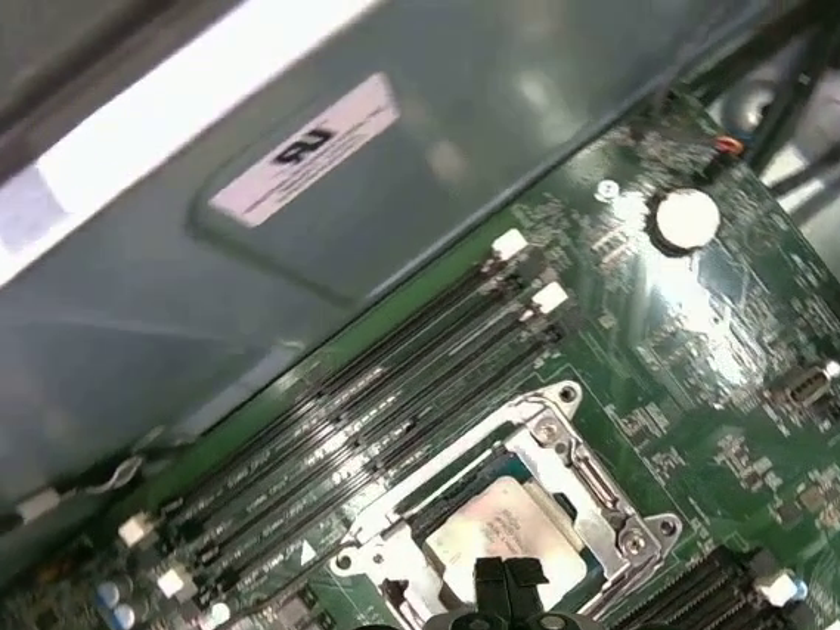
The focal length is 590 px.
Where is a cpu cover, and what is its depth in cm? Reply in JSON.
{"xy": [600, 495], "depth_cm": 19.1}
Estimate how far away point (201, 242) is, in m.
0.09
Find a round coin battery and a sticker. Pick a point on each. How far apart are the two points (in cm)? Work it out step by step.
Round coin battery: pixel (687, 216), depth ≈ 19.1 cm
Sticker: pixel (303, 146), depth ≈ 8.5 cm
Difference across the image ≈ 9.7 cm
Depth difference = 19.1 - 8.5 = 10.6 cm
Straight-line distance = sqrt(difference across the image^2 + depth difference^2) = sqrt(9.7^2 + 10.6^2) = 14.4 cm
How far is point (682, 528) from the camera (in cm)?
19.6
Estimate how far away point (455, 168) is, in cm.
13.9
